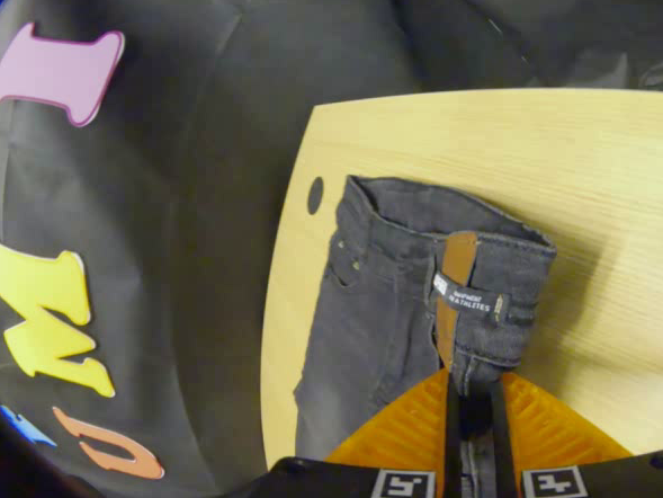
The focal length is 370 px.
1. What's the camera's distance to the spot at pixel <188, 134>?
52.0 centimeters
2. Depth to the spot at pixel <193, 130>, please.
52.0 centimeters
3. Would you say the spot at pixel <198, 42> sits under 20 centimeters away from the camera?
no
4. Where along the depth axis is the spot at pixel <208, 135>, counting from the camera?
53.2 centimeters
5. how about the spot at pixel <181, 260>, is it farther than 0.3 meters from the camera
yes
